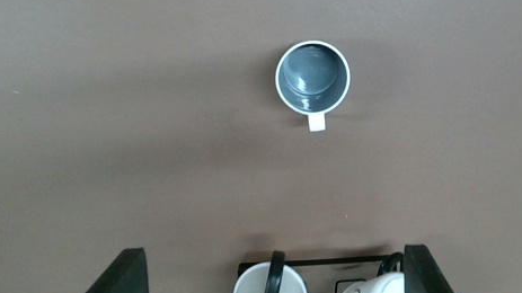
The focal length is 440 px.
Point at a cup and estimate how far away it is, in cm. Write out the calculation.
Pixel: (313, 70)
Opposite edges: (289, 105), (342, 56)
Apparent size = √((342 - 289)² + (105 - 56)²) = 72 px
Physical size ≈ 9.0 cm
Distance = focal length · physical size / apparent size = 440 · 9.0 / 72 = 55.0 cm
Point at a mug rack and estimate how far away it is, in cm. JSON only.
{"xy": [375, 257], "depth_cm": 62.3}
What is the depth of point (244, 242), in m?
0.619
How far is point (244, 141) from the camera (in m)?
0.591
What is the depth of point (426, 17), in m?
0.560
